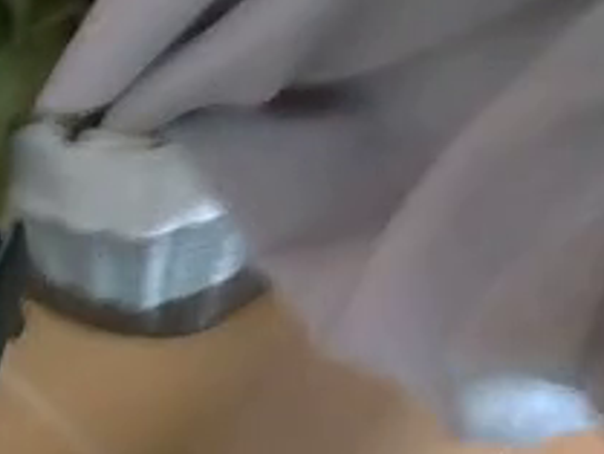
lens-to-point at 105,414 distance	800 millimetres.
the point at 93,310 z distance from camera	793 millimetres.
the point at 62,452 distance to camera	775 millimetres.
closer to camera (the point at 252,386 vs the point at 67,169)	The point at 67,169.
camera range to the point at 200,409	828 millimetres.
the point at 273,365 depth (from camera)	867 millimetres.
